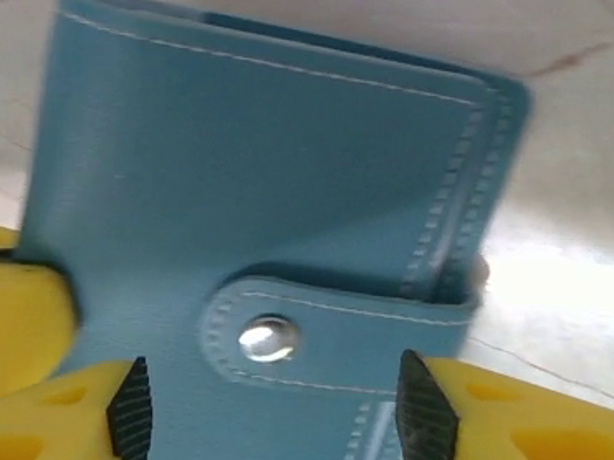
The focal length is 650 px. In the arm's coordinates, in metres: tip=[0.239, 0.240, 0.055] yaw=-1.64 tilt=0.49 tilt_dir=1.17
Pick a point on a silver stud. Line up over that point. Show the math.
Silver stud: at (268, 338)
Going straight down, the gripper lands at: (331, 317)
Offset right in the image ≈ -0.010 m
Offset up in the image ≈ -0.004 m
Image right, in the arm's axes = (cos(yaw), sin(yaw)) = (cos(-1.64), sin(-1.64)) = (-0.069, -0.998)
Image up, in the arm's axes = (-sin(yaw), cos(yaw)) = (0.998, -0.069)
Move = offset right × image right + offset up × image up = -0.010 × (-0.069, -0.998) + (-0.004) × (0.998, -0.069) = (-0.003, 0.010) m
Target = tip + move = (0.239, 0.240) + (-0.003, 0.010) = (0.236, 0.250) m
Length of the move = √((-0.003)² + 0.010²) = 0.010 m
Already lined up (within 0.02 m)? 0.010 < 0.02, so yes
